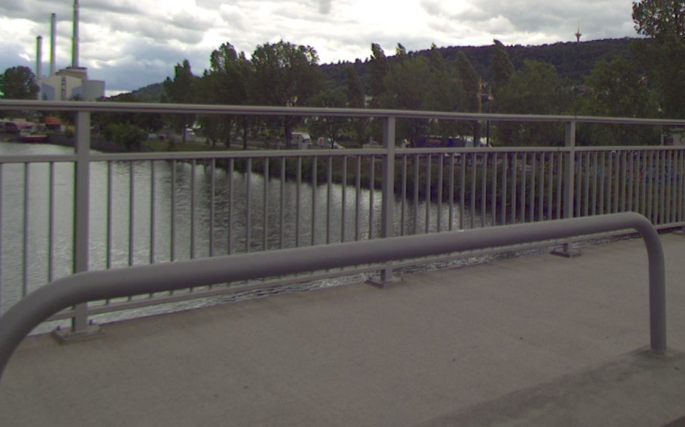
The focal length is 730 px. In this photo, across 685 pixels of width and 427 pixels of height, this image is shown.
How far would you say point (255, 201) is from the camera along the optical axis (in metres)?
5.04

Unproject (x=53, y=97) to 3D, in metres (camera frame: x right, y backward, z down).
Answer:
(-1.60, -4.21, -0.64)

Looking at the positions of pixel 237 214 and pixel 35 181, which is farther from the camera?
pixel 237 214

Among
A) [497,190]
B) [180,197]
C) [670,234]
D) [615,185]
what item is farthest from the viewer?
[670,234]

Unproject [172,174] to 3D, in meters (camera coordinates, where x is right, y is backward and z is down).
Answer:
(-1.03, -4.61, -0.24)

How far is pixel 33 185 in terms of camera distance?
13.6 feet

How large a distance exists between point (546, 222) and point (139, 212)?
12.7ft

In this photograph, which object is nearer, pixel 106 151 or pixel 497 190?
pixel 106 151

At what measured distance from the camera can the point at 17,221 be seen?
4.13m

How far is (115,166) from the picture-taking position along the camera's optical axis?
4.47 m

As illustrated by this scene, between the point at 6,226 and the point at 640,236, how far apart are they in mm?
6192

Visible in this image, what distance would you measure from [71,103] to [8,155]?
43 centimetres

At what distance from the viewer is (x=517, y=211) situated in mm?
6489

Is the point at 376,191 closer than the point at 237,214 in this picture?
No

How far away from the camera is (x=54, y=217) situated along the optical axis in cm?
434

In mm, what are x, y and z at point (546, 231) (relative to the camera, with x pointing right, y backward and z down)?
(1935, -6757, 174)

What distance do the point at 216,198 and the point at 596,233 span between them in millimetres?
4161

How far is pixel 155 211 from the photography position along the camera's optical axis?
4.66 m

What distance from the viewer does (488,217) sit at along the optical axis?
21.0 feet

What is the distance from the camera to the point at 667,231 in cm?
810

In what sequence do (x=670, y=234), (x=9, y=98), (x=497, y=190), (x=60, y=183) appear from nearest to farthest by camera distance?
(x=9, y=98) → (x=60, y=183) → (x=497, y=190) → (x=670, y=234)

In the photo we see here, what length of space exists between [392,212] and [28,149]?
8.52ft

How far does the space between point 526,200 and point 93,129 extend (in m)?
3.73
